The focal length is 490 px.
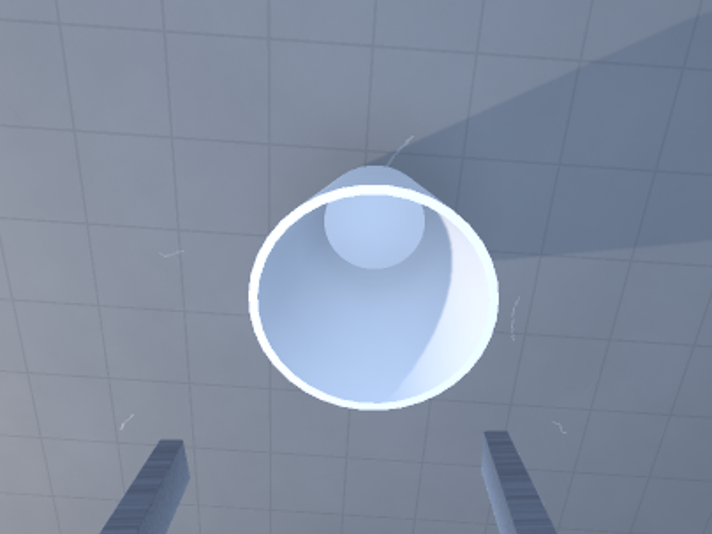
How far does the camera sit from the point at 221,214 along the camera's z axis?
0.257 meters

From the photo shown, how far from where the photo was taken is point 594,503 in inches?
12.67

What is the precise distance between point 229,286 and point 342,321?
87 millimetres

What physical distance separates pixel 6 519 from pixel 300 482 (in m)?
0.207

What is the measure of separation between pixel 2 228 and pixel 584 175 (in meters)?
0.306

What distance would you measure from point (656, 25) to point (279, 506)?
1.144ft

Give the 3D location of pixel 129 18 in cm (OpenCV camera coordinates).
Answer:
(-10.4, -11.5, 22.3)

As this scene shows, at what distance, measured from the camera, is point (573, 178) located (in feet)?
0.796

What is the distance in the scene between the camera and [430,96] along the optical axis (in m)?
0.231

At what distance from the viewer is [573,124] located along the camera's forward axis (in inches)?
9.16

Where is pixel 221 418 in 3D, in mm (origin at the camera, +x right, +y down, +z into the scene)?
(-83, 93, 307)

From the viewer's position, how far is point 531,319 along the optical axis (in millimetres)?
273

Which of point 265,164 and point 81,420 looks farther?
point 81,420

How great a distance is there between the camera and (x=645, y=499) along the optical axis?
0.319 meters

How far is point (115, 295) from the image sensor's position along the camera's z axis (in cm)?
27.8

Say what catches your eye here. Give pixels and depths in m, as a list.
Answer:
- cup (374,293): 0.240 m
